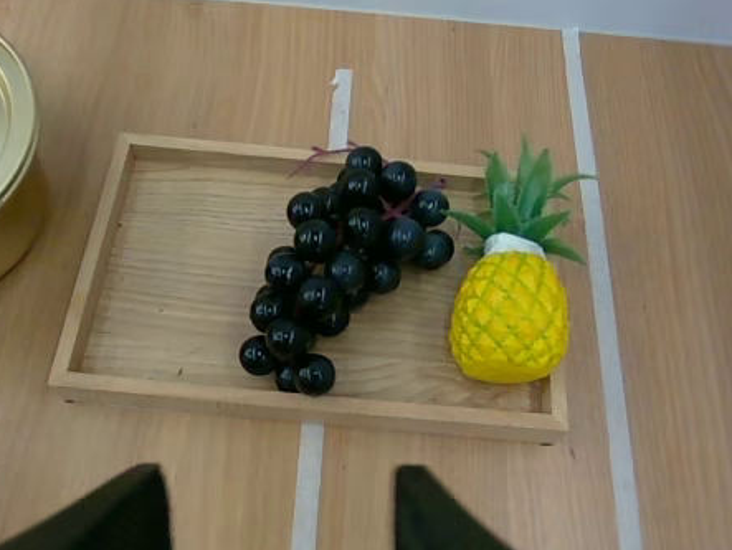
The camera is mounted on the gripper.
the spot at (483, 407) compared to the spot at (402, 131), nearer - the spot at (483, 407)
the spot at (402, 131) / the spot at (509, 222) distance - 130 mm
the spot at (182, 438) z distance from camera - 324 mm
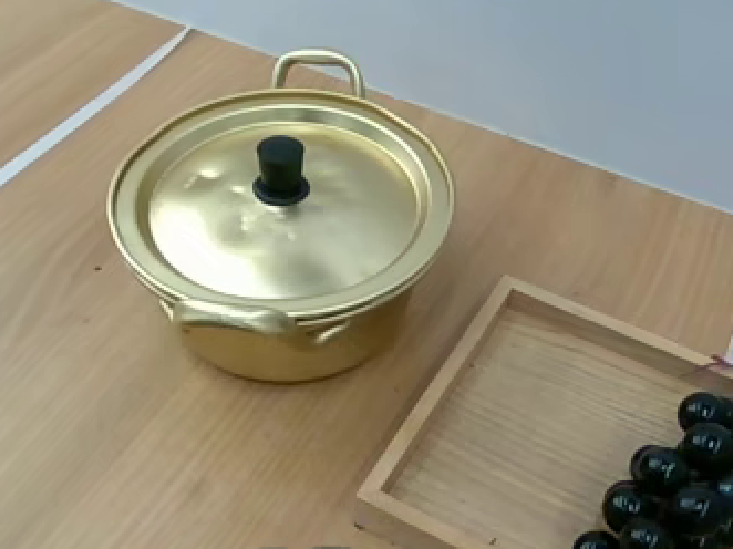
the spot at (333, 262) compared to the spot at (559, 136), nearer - the spot at (333, 262)
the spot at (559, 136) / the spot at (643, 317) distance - 153 mm
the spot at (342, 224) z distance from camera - 416 mm
